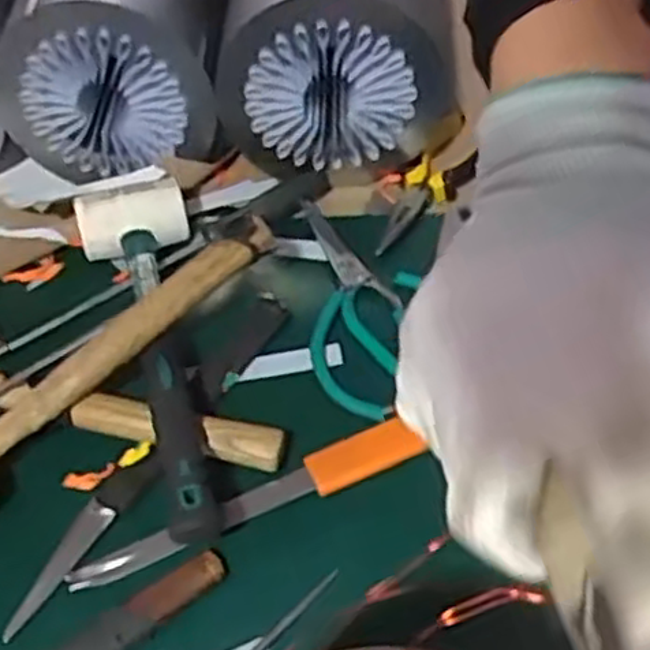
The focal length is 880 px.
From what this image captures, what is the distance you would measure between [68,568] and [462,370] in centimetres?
35.8

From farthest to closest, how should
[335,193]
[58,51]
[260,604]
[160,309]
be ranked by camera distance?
[335,193] → [58,51] → [160,309] → [260,604]

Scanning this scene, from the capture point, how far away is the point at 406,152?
26.73 inches

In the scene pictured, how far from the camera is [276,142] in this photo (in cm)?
67.0

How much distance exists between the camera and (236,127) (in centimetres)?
67.9

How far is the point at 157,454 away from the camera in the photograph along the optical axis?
0.527m

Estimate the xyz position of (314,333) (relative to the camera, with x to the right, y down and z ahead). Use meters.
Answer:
(-0.007, 0.006, 0.595)

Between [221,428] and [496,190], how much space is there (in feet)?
0.959

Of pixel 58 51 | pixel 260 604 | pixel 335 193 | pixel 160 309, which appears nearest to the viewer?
pixel 260 604

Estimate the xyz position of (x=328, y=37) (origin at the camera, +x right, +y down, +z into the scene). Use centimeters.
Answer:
(0.2, -19.0, 60.7)

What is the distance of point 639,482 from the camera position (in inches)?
6.99

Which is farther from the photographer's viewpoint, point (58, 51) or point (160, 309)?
point (58, 51)

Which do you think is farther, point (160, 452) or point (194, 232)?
point (194, 232)

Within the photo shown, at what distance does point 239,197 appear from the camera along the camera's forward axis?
708 millimetres

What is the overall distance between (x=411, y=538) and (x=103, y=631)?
0.597ft

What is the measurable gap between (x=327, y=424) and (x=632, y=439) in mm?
388

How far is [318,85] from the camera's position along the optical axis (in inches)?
25.20

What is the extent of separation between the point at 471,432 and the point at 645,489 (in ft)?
0.175

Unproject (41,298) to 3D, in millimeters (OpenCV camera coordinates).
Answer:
(-205, -19, 634)

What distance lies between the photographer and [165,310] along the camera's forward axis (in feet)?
1.785

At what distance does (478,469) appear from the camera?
21.9 cm

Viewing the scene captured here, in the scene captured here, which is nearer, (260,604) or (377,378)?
(260,604)
